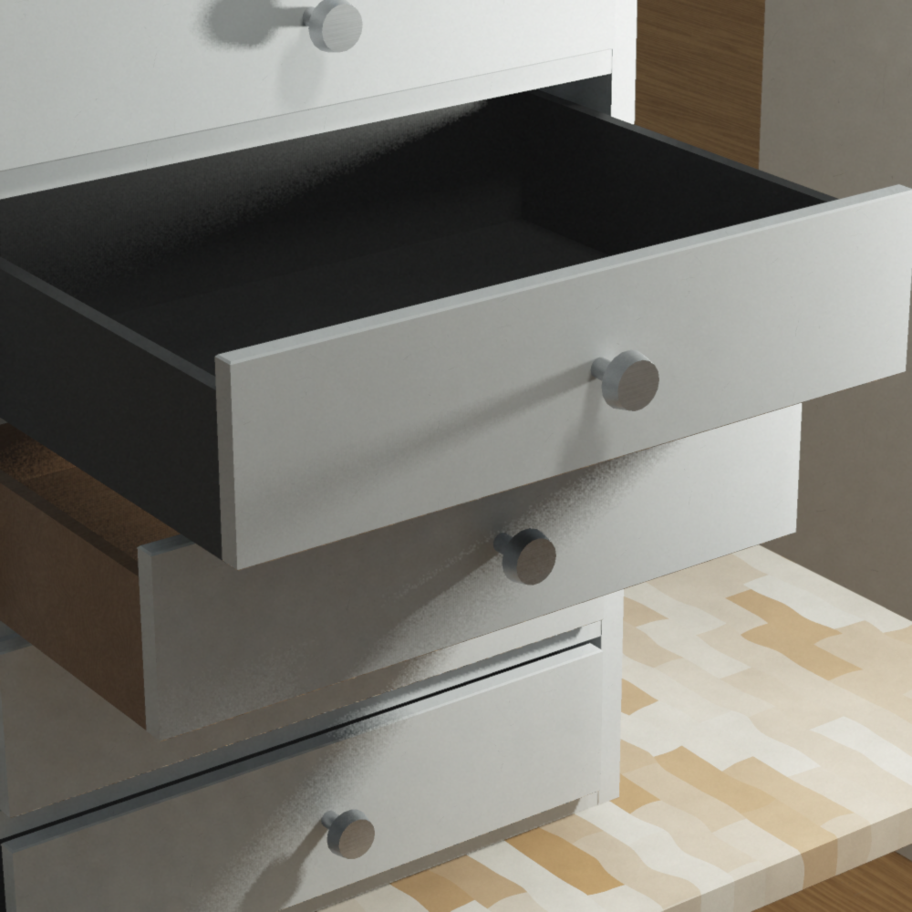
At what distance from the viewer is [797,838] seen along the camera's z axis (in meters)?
1.74

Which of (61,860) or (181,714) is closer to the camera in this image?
(181,714)

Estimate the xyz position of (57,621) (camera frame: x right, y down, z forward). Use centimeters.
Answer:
(-19.1, 7.9, 140.1)

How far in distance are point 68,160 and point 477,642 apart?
0.40 meters

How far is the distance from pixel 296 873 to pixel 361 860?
0.04 m

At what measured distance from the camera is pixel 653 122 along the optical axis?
588.9cm

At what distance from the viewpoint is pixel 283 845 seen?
1616 millimetres

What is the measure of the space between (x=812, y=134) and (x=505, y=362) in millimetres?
1865

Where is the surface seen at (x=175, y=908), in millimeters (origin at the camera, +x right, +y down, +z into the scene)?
(-152, 245, 1584)

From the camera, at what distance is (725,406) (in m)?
1.38

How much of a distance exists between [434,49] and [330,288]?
14.2 cm

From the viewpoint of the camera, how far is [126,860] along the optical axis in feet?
5.09

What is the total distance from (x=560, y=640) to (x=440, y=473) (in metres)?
0.44

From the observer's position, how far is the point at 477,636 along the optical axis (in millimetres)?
1433

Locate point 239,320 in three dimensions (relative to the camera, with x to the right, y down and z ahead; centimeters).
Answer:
(-11.2, -7.0, 151.3)

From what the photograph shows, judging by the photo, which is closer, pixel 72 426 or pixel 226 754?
pixel 72 426

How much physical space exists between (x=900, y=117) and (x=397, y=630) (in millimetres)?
1707

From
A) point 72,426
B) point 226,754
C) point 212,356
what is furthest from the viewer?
point 226,754

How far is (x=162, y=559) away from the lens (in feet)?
4.28

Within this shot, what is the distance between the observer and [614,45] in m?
1.57

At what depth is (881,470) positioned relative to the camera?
3132 mm

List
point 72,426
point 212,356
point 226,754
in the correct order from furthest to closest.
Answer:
point 226,754 > point 212,356 > point 72,426
